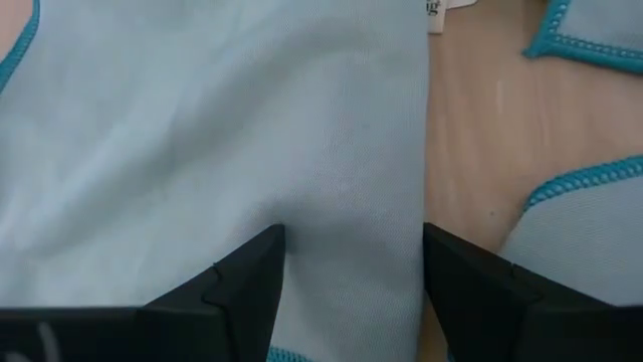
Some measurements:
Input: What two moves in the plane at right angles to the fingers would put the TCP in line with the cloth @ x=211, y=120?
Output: Left 2.1 inches, up 1.4 inches
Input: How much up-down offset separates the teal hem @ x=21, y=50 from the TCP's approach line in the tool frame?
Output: Up 2.5 inches
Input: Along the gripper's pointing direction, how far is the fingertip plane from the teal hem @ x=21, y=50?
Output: Approx. 3.1 inches
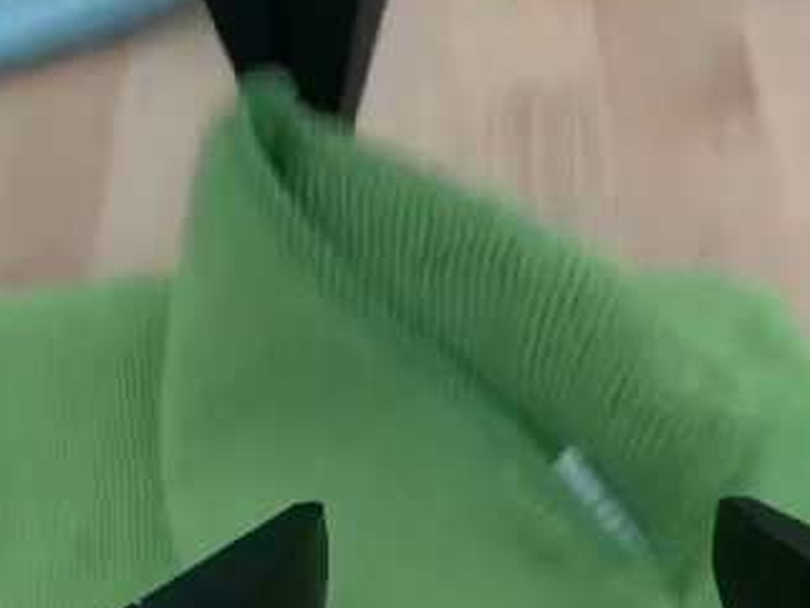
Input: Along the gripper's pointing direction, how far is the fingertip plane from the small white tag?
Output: Approx. 1.0 inches
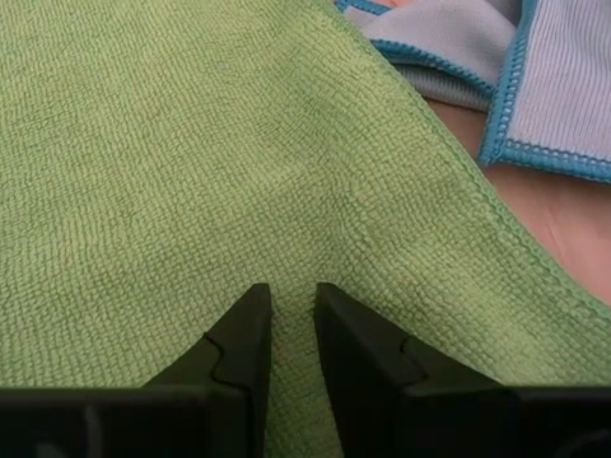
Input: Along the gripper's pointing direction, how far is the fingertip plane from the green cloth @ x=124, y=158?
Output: Approx. 1.5 inches
